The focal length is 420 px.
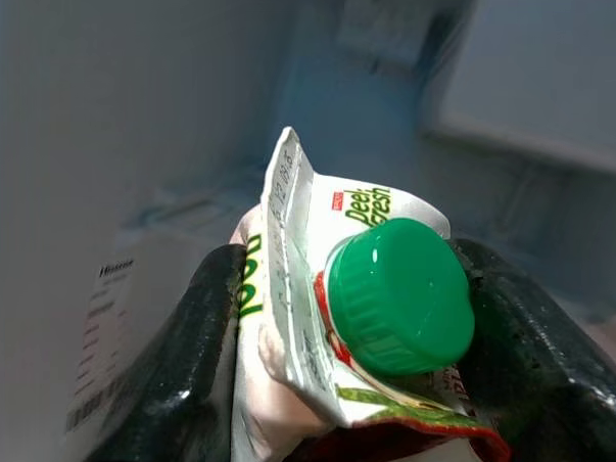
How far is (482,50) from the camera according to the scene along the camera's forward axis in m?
0.197

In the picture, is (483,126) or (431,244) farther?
(483,126)

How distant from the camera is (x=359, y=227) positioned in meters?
0.095

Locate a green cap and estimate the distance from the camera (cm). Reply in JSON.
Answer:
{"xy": [398, 295], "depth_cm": 6.9}

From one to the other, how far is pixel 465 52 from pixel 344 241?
0.156 metres

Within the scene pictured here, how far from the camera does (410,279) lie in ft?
0.233

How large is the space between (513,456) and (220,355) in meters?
0.049

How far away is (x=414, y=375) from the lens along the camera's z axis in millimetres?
75

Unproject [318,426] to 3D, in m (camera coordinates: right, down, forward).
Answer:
(0.001, 0.029, 0.061)

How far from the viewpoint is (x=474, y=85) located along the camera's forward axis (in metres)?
0.201

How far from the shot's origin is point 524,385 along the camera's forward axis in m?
0.062

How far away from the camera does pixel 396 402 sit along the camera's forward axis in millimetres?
66

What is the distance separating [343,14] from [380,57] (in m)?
0.057

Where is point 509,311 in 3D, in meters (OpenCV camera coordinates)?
(0.033, 0.013, 0.067)

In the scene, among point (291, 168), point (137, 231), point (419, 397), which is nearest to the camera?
point (419, 397)

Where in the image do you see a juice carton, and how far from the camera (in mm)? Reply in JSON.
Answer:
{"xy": [322, 298], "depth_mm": 76}

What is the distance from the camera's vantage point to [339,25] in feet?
1.382

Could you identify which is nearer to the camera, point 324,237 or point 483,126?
point 324,237

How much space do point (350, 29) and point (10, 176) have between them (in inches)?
13.98
